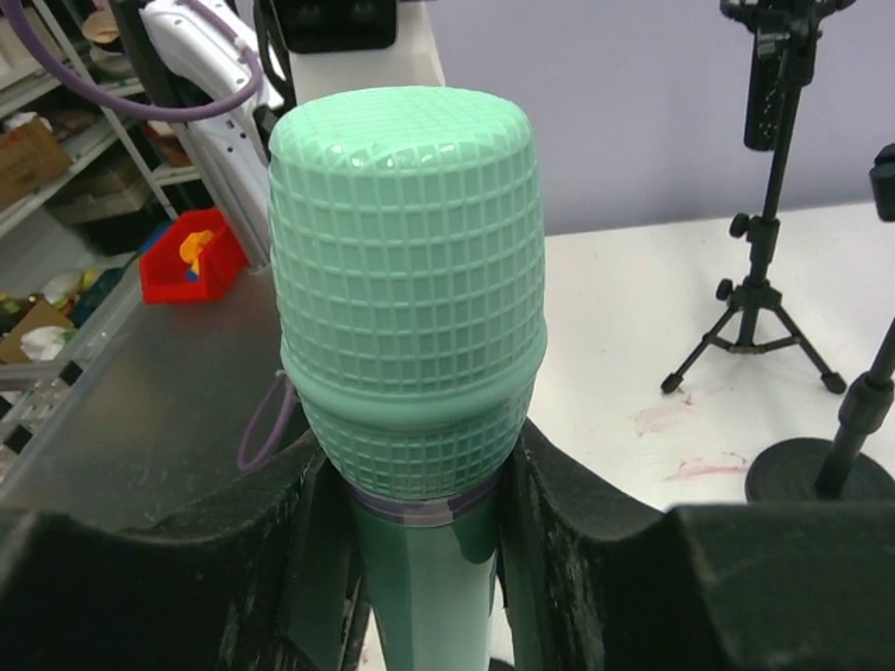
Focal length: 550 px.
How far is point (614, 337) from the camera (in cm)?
62.4
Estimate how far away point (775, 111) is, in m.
0.46
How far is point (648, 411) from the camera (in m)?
0.54
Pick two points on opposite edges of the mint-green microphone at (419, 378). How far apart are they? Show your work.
Actual span ≈ 3.6 cm
Endpoints: (292, 382), (534, 376)
Span in pixels = sqrt((534 - 292)^2 + (382 - 376)^2) = 242 px
